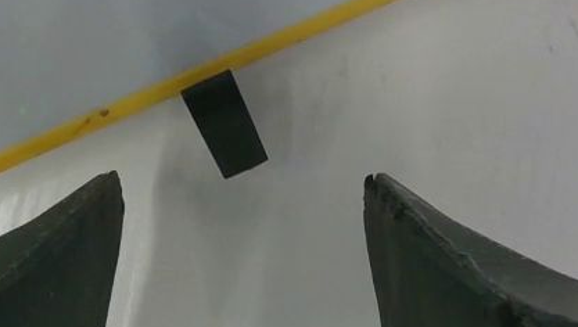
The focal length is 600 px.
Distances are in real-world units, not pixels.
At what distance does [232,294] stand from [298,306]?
0.78 inches

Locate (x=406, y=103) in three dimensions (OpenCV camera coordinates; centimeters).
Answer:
(3.6, -1.9, 18.6)

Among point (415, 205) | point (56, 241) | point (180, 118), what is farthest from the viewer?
point (180, 118)

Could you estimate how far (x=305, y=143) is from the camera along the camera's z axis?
181 mm

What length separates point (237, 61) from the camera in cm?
15.0

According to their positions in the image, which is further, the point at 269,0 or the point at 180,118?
the point at 180,118

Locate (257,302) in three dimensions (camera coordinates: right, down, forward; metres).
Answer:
(-0.010, 0.040, 0.177)

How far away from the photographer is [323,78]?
0.183 metres

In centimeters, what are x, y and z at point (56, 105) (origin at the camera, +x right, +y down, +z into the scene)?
(-5.4, -1.3, 13.6)

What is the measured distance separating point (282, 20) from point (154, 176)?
0.061 m

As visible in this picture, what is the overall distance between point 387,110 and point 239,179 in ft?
0.164

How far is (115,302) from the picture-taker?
0.564ft

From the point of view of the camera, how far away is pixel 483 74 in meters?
0.190

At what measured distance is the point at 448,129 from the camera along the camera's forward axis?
7.38 inches

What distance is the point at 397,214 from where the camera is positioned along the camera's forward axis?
118 mm

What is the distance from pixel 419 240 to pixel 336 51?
0.092 meters

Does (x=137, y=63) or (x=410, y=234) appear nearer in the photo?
(x=410, y=234)

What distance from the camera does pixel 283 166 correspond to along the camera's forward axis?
0.180 meters

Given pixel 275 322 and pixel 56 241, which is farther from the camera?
pixel 275 322

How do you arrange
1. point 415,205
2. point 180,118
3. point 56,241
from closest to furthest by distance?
1. point 56,241
2. point 415,205
3. point 180,118

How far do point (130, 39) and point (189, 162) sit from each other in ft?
0.174

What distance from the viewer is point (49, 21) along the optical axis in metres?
0.120

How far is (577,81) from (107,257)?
0.153m
